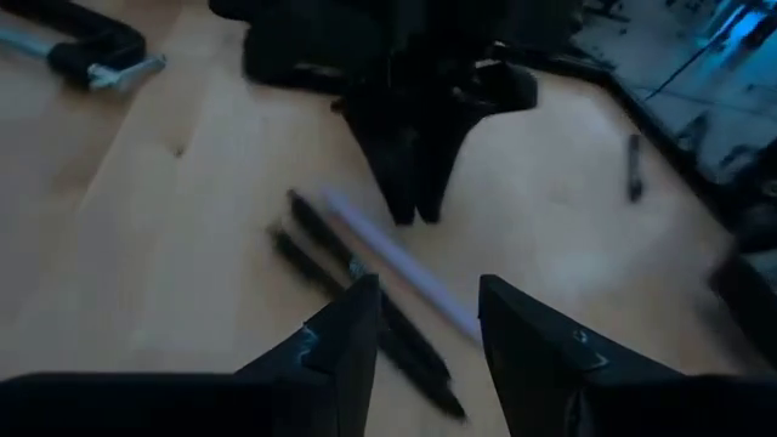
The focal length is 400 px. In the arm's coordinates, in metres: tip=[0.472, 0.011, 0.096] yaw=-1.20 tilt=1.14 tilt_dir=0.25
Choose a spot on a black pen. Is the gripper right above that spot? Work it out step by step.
Black pen: at (430, 384)
Where the gripper would land: (358, 408)
Offset right in the picture ≈ 0.036 m
Offset up in the picture ≈ 0.015 m
Picture right, in the arm's axes = (cos(yaw), sin(yaw)) = (cos(-1.20), sin(-1.20)) = (0.362, -0.932)
Picture up, in the arm's axes = (-sin(yaw), cos(yaw)) = (0.932, 0.362)
Move = offset right × picture right + offset up × picture up = 0.036 × (0.362, -0.932) + 0.015 × (0.932, 0.362) = (0.027, -0.028) m
Target = tip + move = (0.472, 0.011) + (0.027, -0.028) = (0.499, -0.017) m
Length of the move = √(0.027² + (-0.028)²) = 0.039 m
Lined up (within 0.02 m)? 0.039 ≥ 0.02, so no
